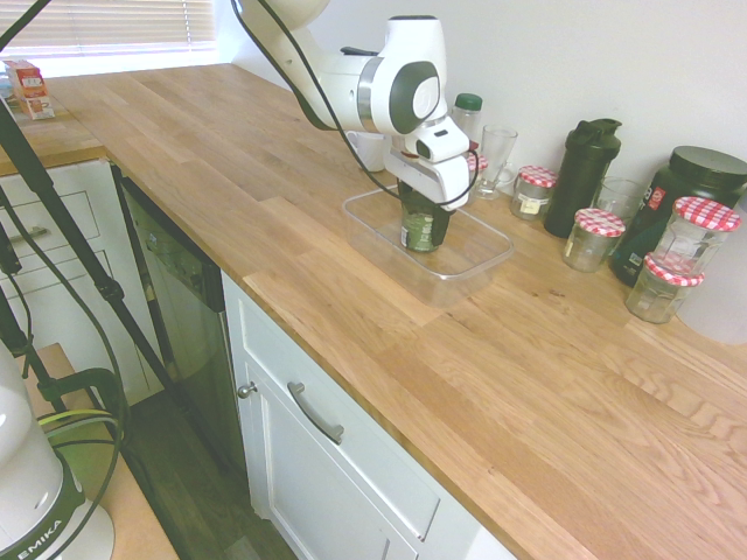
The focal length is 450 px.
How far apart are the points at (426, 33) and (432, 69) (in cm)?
5.0
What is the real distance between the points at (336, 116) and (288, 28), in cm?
17.7
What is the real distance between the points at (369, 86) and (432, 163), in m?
0.152
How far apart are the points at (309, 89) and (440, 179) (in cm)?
21.7
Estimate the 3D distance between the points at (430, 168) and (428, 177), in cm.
1.5
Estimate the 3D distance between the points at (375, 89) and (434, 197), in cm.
20.8
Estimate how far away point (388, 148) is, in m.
0.782
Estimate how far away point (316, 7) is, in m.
0.396
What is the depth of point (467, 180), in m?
0.667
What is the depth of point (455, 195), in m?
0.669
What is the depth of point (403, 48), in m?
0.562
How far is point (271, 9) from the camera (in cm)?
39.3
